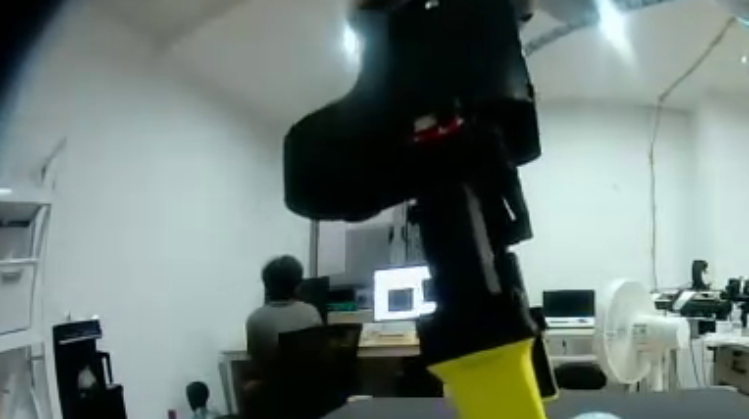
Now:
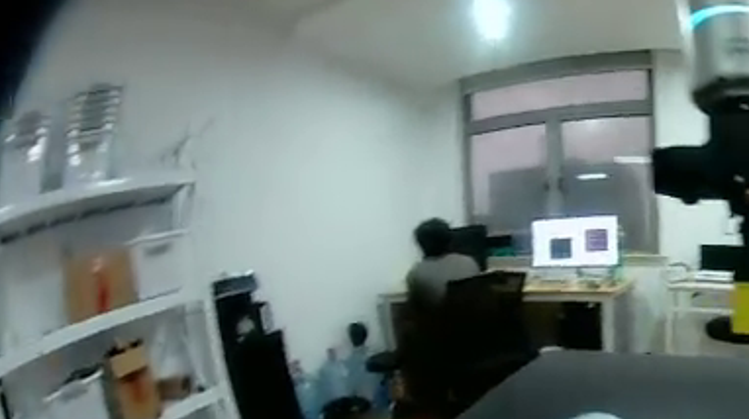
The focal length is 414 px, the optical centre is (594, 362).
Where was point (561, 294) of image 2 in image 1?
[399, 349]
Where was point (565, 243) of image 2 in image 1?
[405, 294]
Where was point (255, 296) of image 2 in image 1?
[99, 345]
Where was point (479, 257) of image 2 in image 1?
[321, 309]
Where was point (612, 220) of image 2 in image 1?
hidden
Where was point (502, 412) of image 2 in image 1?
out of view
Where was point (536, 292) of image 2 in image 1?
[374, 347]
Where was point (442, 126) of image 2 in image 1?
hidden
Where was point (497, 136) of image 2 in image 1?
hidden
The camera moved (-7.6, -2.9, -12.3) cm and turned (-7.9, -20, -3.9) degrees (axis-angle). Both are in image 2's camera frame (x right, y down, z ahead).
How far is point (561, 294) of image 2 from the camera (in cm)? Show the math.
Same point in image 1: (399, 349)
Lens distortion: too large to triangulate
Depth ≈ 222.0 cm
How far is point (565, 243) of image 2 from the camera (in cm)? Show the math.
Same point in image 1: (405, 294)
Lens distortion: too large to triangulate
Depth ≈ 256.6 cm
